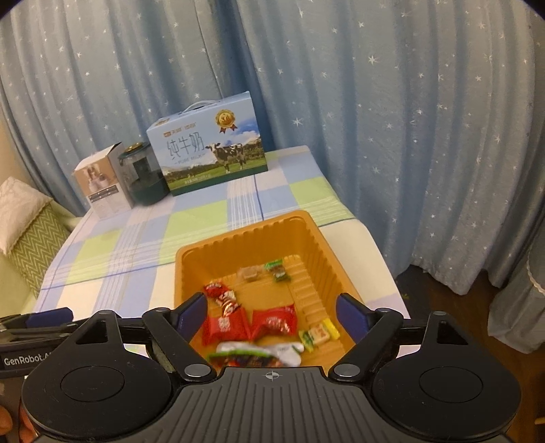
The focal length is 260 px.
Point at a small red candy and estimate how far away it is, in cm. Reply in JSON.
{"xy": [277, 320], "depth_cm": 30.0}
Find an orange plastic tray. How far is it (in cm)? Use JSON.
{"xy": [292, 237], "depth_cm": 40.6}
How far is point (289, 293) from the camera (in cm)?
36.4
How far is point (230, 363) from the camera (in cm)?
27.2
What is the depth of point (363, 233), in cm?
42.3
